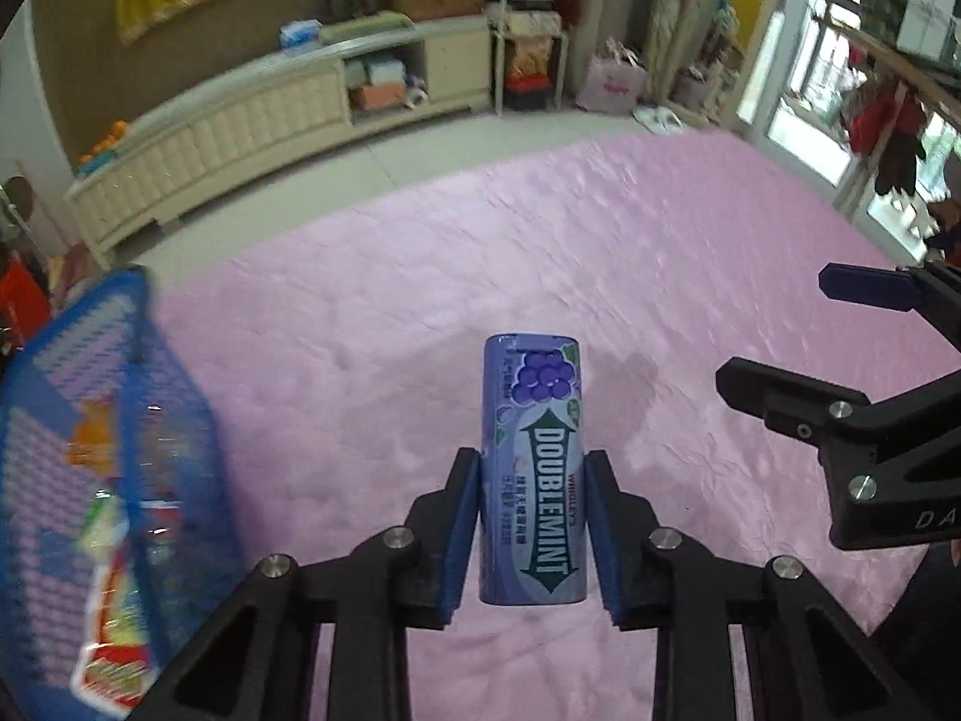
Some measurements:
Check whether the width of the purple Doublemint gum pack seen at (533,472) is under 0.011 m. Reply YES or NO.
NO
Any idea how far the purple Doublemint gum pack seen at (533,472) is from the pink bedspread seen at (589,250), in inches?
~12.2 in
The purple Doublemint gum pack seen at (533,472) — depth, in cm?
~10.7 cm
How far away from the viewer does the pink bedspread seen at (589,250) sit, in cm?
~38.3 cm
